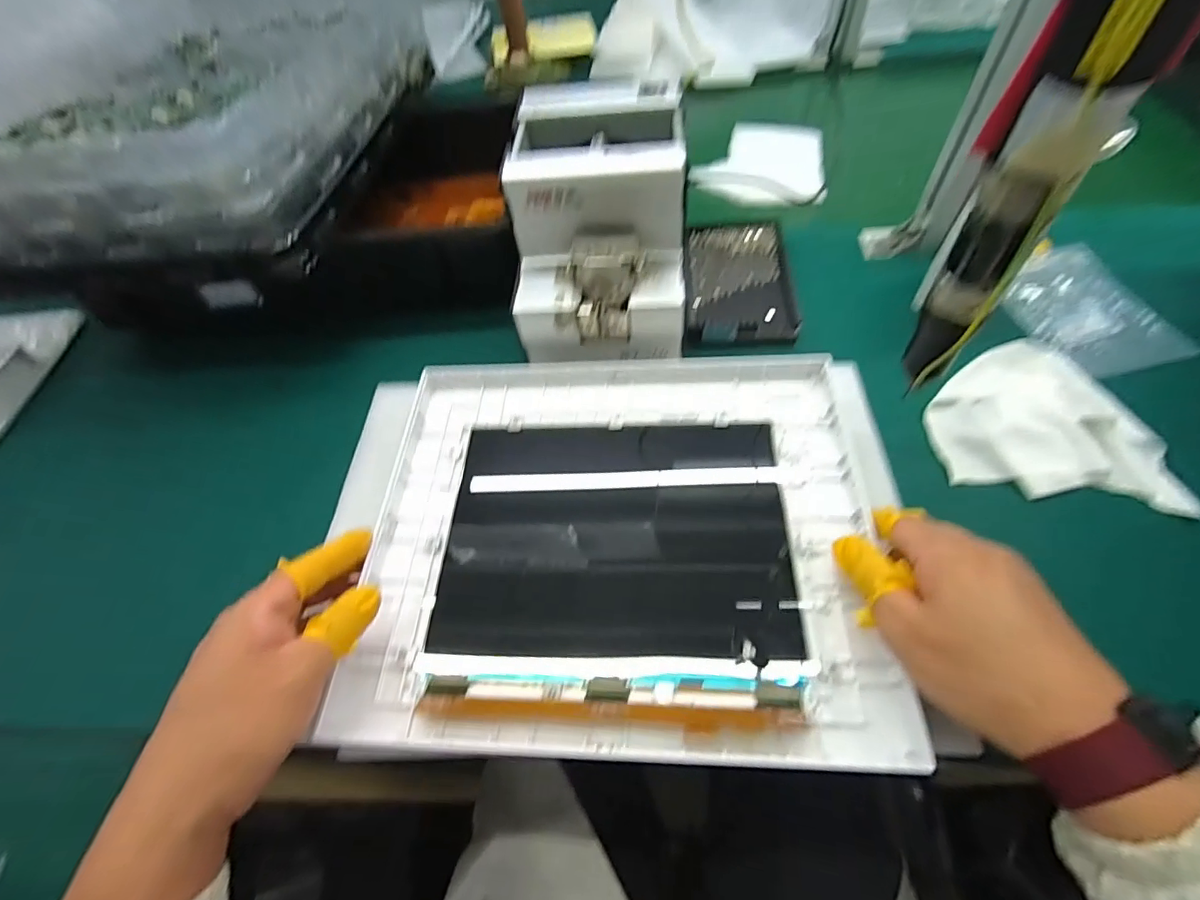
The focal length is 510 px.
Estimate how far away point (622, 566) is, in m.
0.318
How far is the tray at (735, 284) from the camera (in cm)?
45.8
